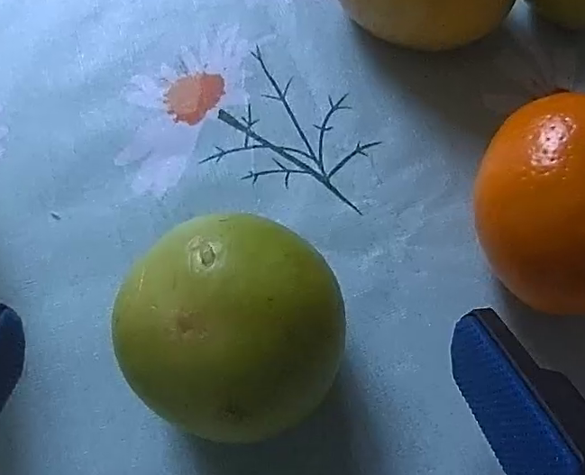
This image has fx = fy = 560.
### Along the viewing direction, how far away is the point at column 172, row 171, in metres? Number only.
0.167

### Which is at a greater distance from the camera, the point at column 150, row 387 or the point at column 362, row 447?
point at column 362, row 447

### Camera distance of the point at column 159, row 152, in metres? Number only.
0.169

